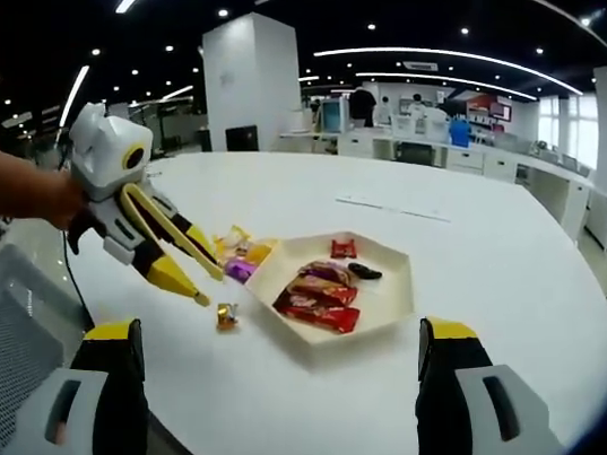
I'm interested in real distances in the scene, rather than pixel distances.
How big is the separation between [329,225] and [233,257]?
211mm

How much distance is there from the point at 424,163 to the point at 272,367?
326.9cm

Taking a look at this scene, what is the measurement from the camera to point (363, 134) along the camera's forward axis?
2344 mm

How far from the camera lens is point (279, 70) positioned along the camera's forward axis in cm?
281.4

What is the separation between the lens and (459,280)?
0.302 m

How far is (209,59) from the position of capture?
2679 mm

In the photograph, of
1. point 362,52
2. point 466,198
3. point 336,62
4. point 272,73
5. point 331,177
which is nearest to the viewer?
point 466,198

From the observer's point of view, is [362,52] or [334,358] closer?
[334,358]

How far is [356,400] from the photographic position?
16.9 cm

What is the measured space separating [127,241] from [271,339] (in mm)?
178

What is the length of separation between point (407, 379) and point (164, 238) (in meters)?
0.289

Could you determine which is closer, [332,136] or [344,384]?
[344,384]

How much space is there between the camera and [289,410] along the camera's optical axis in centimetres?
16.3

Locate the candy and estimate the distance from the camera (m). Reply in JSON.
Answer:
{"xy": [226, 315], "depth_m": 0.255}

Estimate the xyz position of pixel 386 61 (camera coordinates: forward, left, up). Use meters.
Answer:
(4.724, -2.214, 4.152)

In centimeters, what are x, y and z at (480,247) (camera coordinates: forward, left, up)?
(37.1, -34.9, -4.4)

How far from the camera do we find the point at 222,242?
40.3 cm

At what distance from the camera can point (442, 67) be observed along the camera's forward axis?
428.5cm
